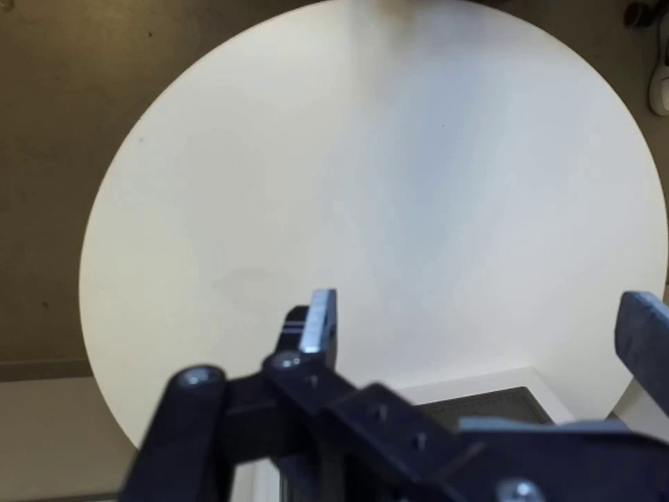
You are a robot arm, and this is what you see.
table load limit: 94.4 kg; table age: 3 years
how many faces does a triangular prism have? five faces
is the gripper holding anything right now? no, its jaws are open and there's nothing between them.
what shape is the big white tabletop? round, like a circle
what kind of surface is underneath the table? a brownish floor
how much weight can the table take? the table can take up to 94.4 kg.
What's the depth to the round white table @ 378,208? 0.74 meters.
